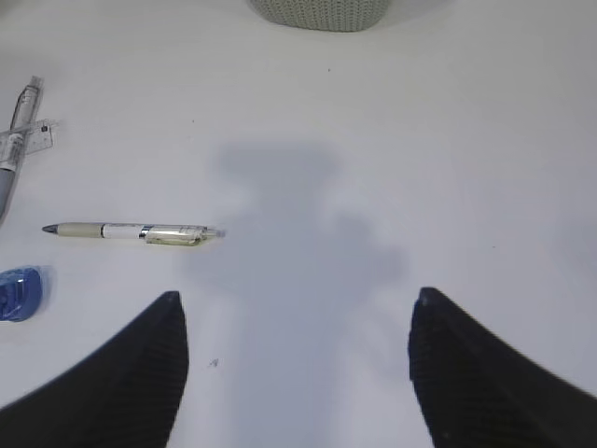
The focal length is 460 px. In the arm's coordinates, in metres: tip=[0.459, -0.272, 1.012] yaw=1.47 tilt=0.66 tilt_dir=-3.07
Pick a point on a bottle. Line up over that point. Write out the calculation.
Bottle: at (21, 288)
Where the gripper would land: (329, 306)
Gap right in the picture ≈ -0.238 m
Gap up in the picture ≈ 0.015 m
Picture right, in the arm's axes = (cos(yaw), sin(yaw)) = (cos(1.47), sin(1.47)) = (0.101, 0.995)
Picture up, in the arm's axes = (-sin(yaw), cos(yaw)) = (-0.995, 0.101)
Move = gap right * picture right + gap up * picture up = -0.238 * (0.101, 0.995) + 0.015 * (-0.995, 0.101) = (-0.039, -0.235) m
Goal = tip + move = (0.459, -0.272) + (-0.039, -0.235) = (0.420, -0.507) m
Length of the move = sqrt((-0.039)^2 + (-0.235)^2) = 0.238 m
Lined up before the move (within 0.02 m)? 0.238 >= 0.02, so no
